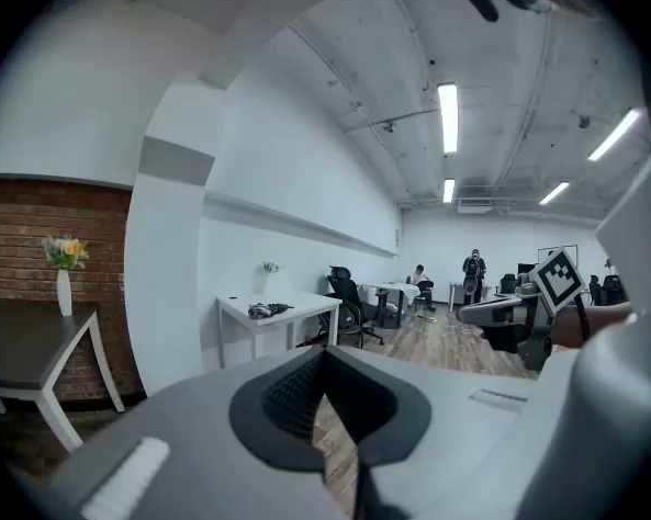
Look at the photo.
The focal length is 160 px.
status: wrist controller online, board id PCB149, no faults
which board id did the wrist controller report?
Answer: The wrist controller reported board id PCB149.
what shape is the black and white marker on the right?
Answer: Square, tilted on its corner
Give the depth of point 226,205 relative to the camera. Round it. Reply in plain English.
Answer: Point 226,205 appears at a camera distance of 1.1 metres.
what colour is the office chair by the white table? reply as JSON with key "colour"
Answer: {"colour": "black"}
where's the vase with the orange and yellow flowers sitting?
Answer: It's on the dark-topped table in front of the brick wall.
